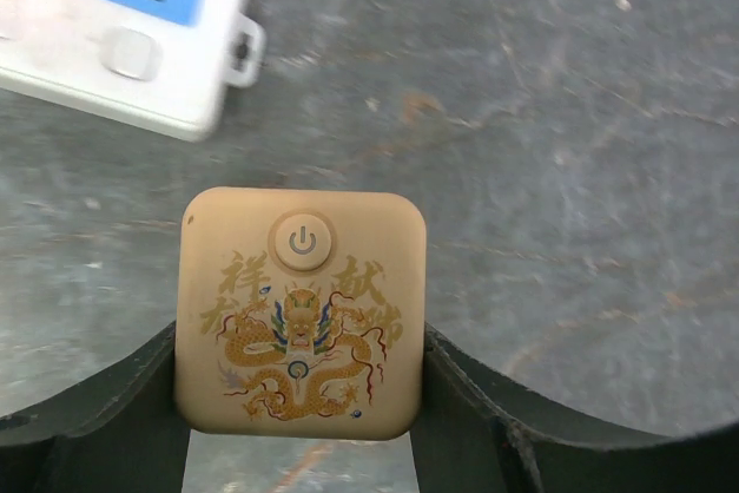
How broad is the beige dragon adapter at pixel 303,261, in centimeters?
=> ~5.5 centimeters
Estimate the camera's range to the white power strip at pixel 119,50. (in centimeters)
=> ~16.7 centimeters
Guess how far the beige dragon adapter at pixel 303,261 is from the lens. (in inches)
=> ~4.5 inches
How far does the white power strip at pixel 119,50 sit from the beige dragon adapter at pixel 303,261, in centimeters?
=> ~10.7 centimeters
